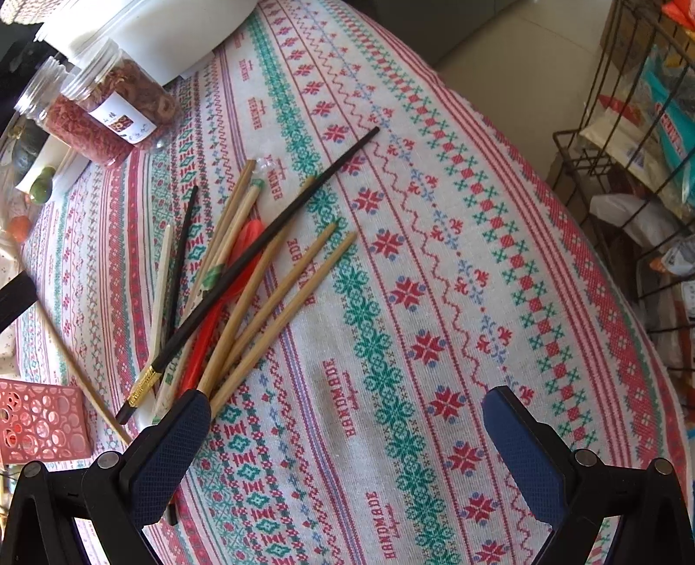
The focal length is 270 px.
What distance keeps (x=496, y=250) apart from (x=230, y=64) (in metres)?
0.300

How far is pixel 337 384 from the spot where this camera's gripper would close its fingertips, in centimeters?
3.0

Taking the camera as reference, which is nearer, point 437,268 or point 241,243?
point 437,268

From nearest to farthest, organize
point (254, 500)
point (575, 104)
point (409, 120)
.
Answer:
point (254, 500)
point (409, 120)
point (575, 104)

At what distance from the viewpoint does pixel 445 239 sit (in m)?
0.158

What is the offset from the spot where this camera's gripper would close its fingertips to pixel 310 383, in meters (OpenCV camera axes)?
(-0.021, 0.010, 0.030)

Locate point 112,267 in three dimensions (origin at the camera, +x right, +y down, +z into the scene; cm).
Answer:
(-21.0, -2.1, 22.6)

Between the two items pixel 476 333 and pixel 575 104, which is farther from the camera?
pixel 575 104

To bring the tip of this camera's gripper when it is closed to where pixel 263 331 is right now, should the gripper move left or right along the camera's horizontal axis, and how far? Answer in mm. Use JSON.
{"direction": "left", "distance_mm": 49}

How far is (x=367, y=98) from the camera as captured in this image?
192 millimetres

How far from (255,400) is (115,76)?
263mm

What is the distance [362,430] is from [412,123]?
0.590 ft

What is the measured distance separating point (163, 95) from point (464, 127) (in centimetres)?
25.0

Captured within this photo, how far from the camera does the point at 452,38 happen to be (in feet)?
1.533

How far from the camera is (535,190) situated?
0.148 meters

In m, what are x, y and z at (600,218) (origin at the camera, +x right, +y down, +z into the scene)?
(0.222, -0.065, 0.213)

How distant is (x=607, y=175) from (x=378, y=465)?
302 mm

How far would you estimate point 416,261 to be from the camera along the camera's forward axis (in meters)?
0.159

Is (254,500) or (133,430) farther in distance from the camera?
(133,430)

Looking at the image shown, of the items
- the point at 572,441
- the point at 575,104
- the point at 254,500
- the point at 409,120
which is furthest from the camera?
the point at 575,104

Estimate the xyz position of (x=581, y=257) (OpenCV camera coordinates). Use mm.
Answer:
(122, -18, 135)

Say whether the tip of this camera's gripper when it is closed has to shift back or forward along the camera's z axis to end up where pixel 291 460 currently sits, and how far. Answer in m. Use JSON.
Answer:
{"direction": "forward", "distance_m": 0.023}

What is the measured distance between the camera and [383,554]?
12.5 cm

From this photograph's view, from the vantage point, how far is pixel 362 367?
15.5cm

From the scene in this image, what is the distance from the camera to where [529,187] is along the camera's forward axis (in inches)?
5.87

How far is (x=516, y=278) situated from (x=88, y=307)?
0.336 m

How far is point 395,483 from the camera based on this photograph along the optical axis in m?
0.135
